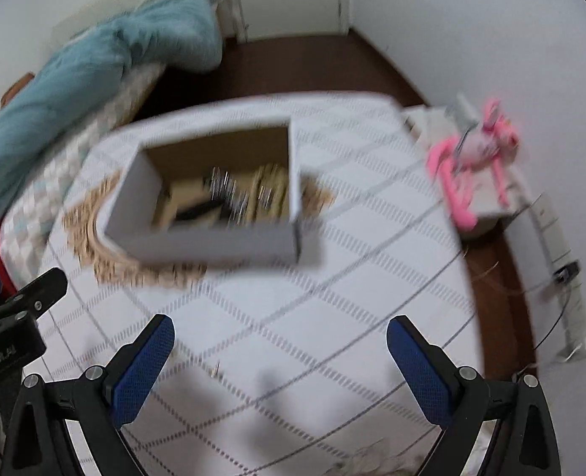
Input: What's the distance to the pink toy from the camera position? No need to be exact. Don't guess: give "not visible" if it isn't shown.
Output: 23 inches
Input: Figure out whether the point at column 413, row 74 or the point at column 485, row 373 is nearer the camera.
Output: the point at column 485, row 373
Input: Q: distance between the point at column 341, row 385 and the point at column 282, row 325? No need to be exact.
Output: 3 inches
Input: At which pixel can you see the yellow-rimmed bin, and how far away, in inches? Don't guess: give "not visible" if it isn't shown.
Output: not visible
